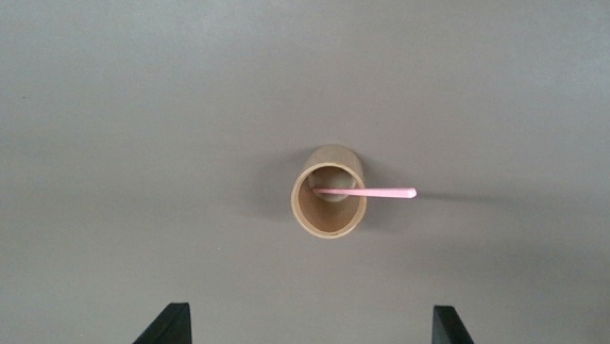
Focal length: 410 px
- the pink chopstick at pixel (357, 192) side relative to gripper (left/right): right
- fingertip distance (the tan cup at pixel (329, 216)): 32.9 centimetres
- remaining stroke from the gripper tips to the pink chopstick at pixel (357, 192): 27.0 centimetres
